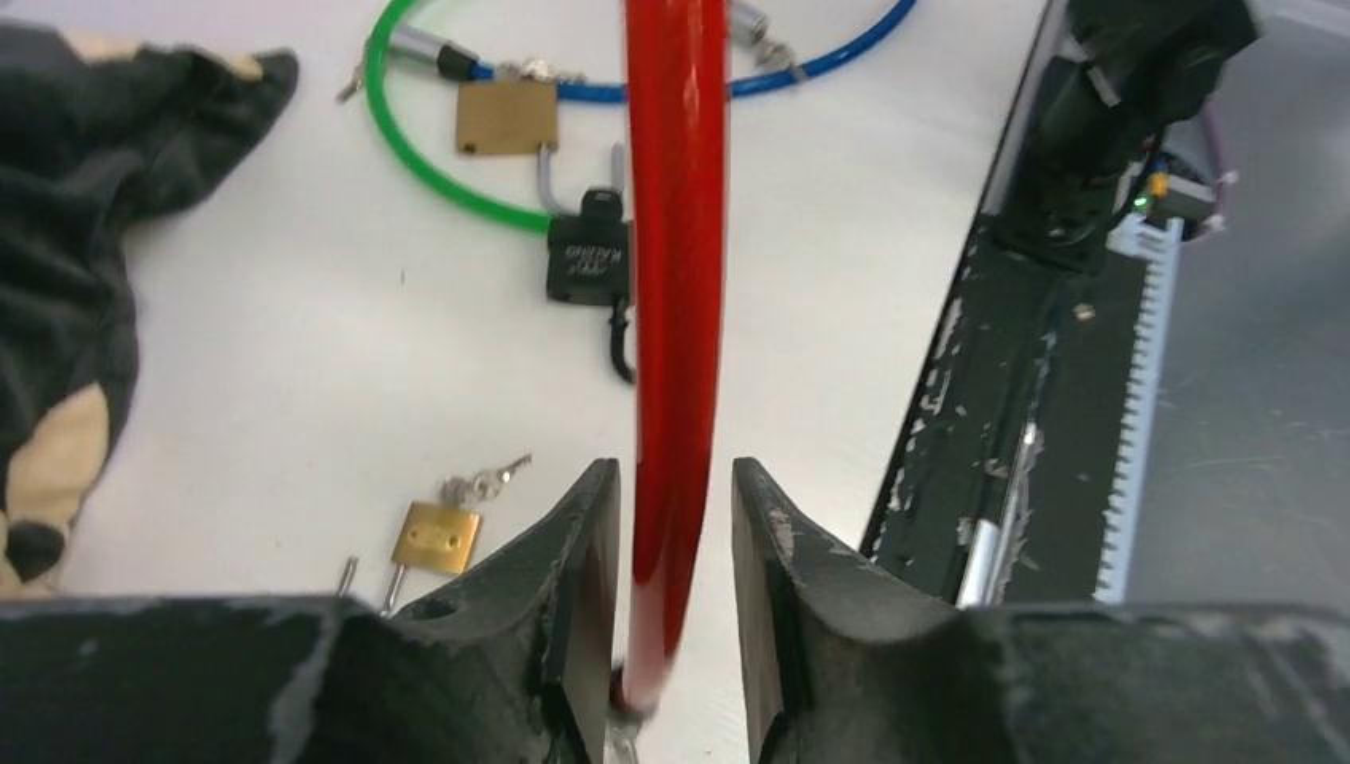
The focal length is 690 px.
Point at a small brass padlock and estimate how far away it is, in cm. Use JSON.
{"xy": [438, 534], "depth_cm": 34.1}
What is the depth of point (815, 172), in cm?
47.0
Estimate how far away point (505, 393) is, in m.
0.39
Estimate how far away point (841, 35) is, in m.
0.54
